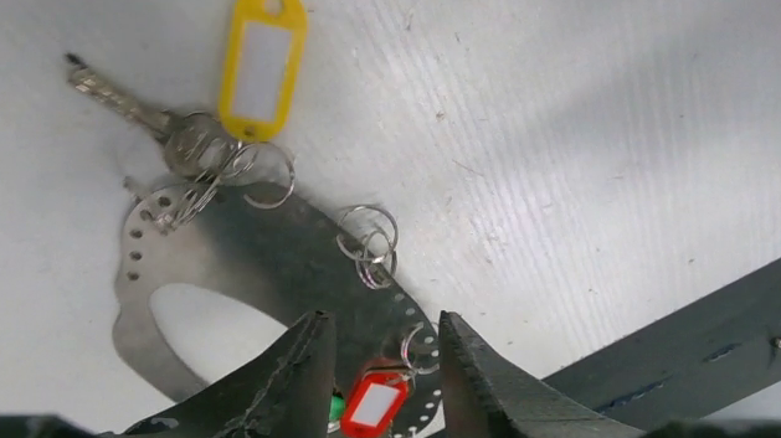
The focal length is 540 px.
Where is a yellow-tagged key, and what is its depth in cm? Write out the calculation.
Location: (268, 27)
Endpoints: (226, 55), (297, 68)
Apparent span = sqrt((297 - 226)**2 + (68 - 55)**2) = 72 px
True span ~ 2.2 cm
Distance from the camera = focal length * true span / apparent span = 540 * 2.2 / 72 = 16.5 cm
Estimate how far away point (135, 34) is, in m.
0.156
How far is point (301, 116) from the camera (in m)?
0.181
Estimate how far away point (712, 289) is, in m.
0.286
